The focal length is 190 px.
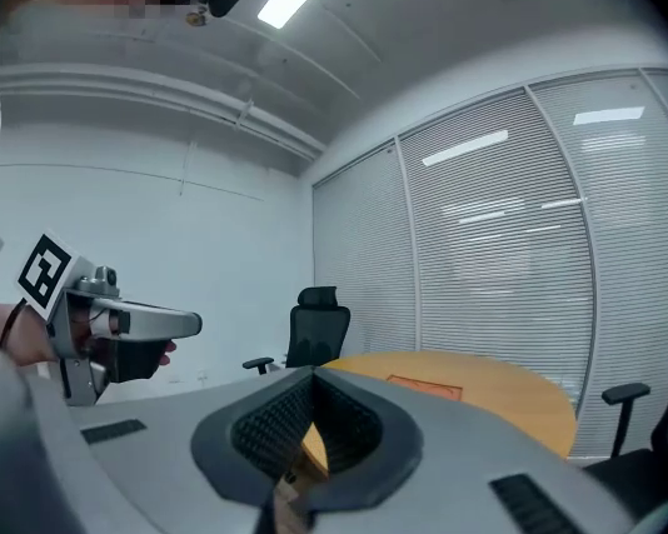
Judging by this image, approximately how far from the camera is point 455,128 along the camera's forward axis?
1.12 m

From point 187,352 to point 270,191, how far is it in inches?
75.98

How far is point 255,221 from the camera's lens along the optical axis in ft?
6.38

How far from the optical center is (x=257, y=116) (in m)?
1.55

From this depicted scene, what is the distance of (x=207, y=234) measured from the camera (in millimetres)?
1568

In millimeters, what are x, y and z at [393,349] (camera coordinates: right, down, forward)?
(469, 635, 1368)

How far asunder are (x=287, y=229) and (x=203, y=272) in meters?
1.06

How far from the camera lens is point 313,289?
58.34 inches

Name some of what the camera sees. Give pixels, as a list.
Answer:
- table (508, 400)
- box (428, 388)

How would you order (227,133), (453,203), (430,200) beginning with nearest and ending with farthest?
1. (453,203)
2. (430,200)
3. (227,133)

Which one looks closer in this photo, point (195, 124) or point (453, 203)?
point (453, 203)

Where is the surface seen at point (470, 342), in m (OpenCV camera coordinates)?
(0.859, 0.453, 0.997)

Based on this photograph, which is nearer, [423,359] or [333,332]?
[423,359]

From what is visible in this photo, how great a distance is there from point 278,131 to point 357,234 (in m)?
1.47

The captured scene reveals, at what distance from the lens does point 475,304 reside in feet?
3.31

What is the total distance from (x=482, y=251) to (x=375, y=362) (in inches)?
35.95

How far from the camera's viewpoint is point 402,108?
1.44m

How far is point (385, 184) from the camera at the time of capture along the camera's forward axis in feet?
5.08
